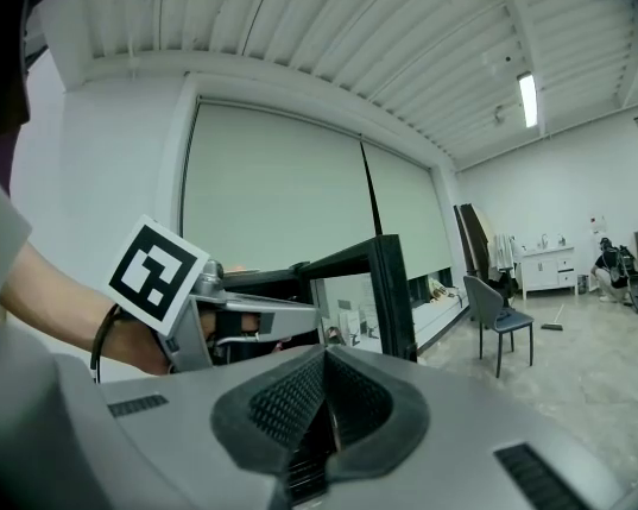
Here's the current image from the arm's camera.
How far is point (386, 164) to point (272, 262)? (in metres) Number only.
2.03
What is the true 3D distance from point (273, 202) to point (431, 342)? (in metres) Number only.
2.31
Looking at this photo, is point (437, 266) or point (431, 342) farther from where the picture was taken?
point (437, 266)
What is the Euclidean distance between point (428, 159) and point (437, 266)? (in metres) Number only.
1.90
